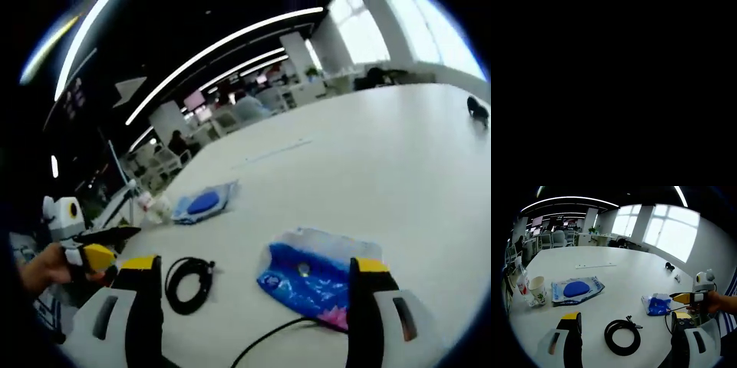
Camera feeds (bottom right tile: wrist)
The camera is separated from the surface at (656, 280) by 0.562 meters.
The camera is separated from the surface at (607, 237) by 2.951 meters.
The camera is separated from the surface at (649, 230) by 2.431 meters.
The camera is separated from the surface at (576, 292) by 0.259 meters.
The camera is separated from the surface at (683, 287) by 0.642 meters.
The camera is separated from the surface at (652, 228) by 2.337 meters.
